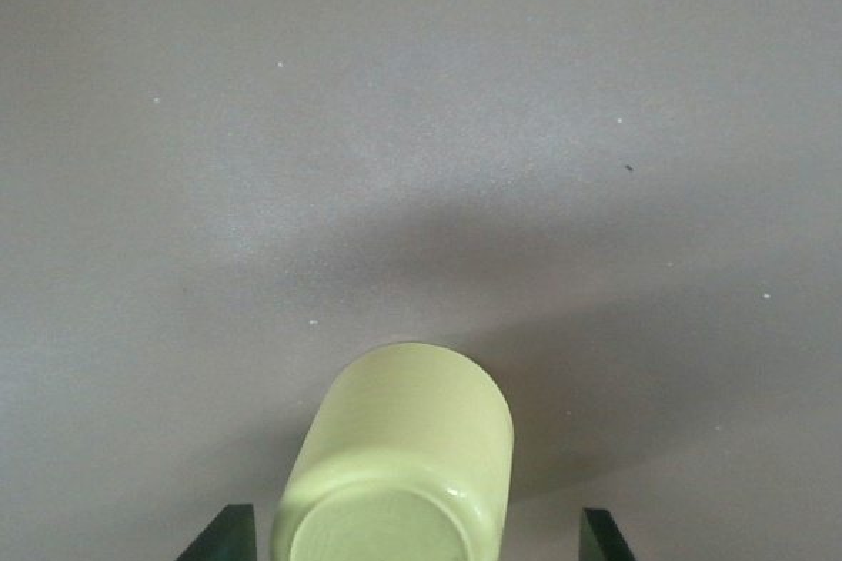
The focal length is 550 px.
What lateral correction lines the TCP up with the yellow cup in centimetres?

left: 0.6 cm

